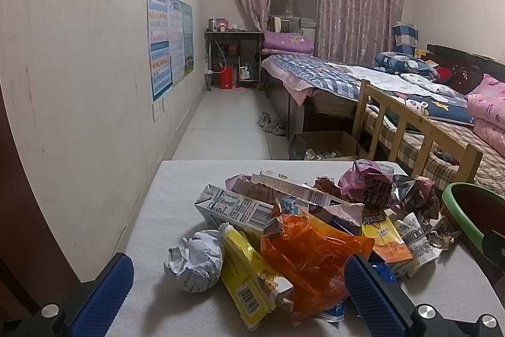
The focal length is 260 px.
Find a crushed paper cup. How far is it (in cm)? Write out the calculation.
Position in the image: (195, 265)
Edges: (168, 261), (222, 261)
Apparent span = 222 − 168 = 54 px
Physical span ≈ 5.6 cm
Depth = focal length × physical span / apparent span = 260 × 5.6 / 54 = 27.0 cm
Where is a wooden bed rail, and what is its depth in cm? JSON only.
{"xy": [429, 130], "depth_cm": 63.2}
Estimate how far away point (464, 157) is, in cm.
48.2
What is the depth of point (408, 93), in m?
1.274
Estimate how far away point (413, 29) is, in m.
2.616
